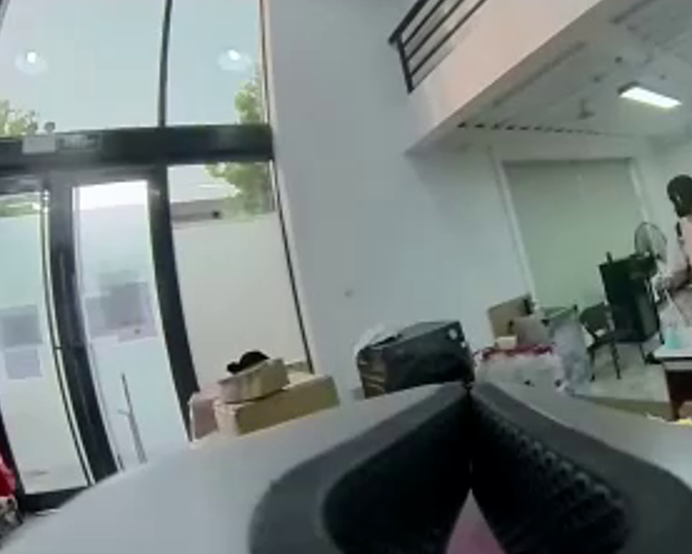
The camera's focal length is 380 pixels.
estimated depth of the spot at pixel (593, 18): 1.467 m.
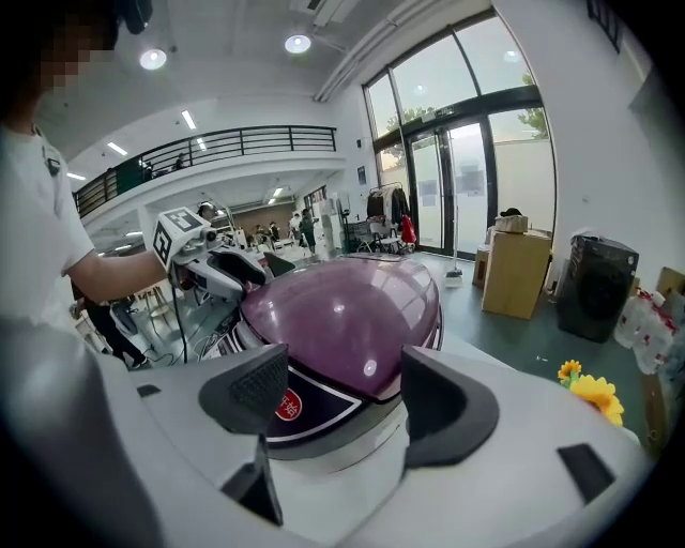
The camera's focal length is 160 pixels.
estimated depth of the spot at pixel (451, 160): 2.191 m.
